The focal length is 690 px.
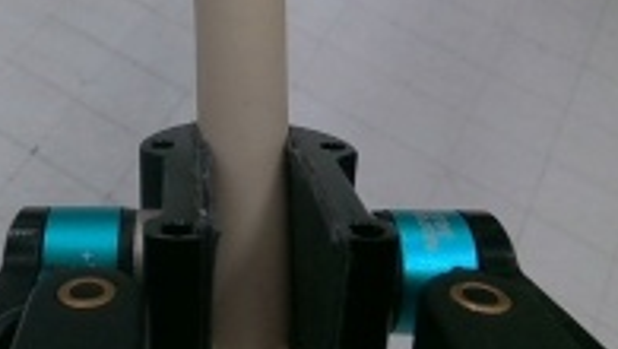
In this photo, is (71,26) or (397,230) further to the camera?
(71,26)

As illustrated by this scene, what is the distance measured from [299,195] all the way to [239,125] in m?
0.013

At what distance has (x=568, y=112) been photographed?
221 mm

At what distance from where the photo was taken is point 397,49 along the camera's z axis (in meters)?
0.218

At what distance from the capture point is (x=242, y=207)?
9.8cm

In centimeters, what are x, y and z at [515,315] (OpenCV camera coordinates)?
(2.0, 1.4, 7.4)

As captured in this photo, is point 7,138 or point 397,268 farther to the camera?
point 7,138

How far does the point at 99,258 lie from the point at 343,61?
0.141 metres

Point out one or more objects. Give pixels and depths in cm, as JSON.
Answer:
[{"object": "handle", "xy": [239, 90], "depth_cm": 9.8}]

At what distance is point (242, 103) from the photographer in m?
0.098

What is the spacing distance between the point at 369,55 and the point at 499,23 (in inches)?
1.85

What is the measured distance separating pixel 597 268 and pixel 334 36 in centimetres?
9.6

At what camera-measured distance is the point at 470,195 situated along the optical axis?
0.199 m

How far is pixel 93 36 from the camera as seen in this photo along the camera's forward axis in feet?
0.636

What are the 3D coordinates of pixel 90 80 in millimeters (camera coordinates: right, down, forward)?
(-62, -26, 186)

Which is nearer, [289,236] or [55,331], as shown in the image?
[55,331]

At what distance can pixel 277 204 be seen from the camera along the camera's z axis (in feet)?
0.328

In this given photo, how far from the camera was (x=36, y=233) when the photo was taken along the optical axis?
0.267 ft
